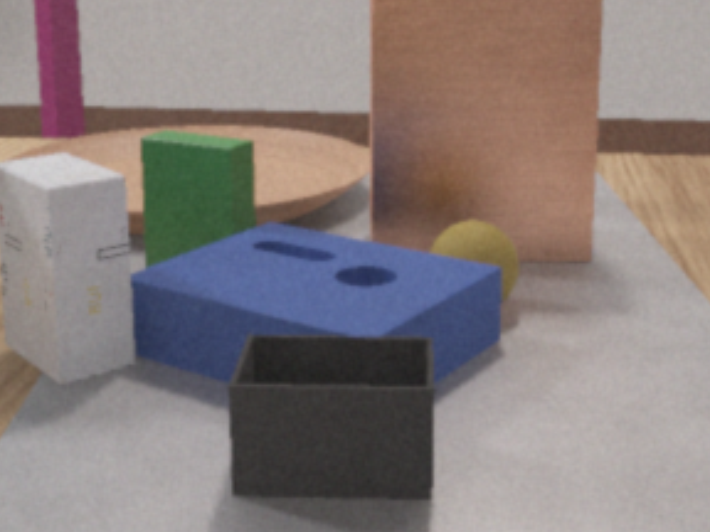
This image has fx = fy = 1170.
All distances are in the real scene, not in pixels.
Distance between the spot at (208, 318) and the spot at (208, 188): 0.111 m
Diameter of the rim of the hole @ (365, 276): 0.027 m
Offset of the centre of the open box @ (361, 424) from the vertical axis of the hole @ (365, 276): 0.104 m
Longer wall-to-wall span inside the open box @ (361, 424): 0.062 m
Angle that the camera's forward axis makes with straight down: 72°
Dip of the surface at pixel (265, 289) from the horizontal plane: 0°
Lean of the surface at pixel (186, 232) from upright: 0°
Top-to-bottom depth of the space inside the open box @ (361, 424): 0.037 m
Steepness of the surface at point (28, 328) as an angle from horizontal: 90°
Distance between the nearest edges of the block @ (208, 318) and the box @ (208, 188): 0.008 m
